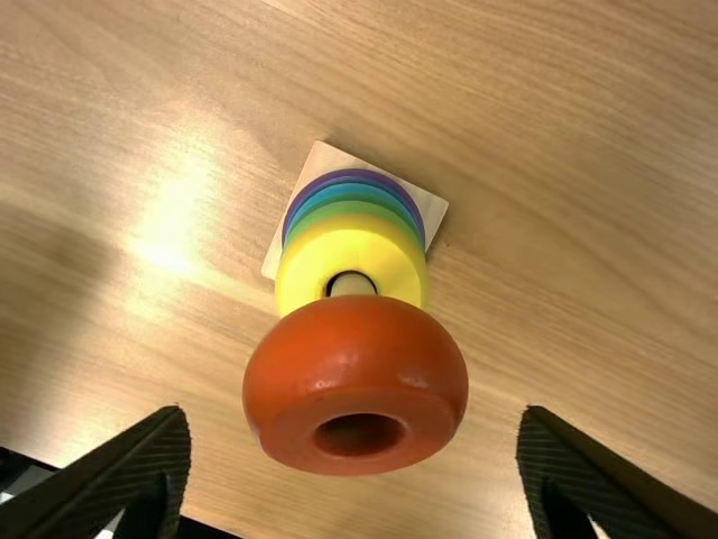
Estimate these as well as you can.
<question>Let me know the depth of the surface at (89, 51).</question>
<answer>244 millimeters</answer>
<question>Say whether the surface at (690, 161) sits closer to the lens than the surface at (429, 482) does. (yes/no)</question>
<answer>yes</answer>
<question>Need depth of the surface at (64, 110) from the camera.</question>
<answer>252 millimeters</answer>
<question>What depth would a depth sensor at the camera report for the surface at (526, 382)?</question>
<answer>294 millimeters</answer>
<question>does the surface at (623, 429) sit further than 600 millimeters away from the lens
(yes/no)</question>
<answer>no</answer>
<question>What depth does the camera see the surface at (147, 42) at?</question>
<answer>243 millimeters</answer>
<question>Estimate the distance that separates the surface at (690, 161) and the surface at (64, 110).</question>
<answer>372 millimeters</answer>
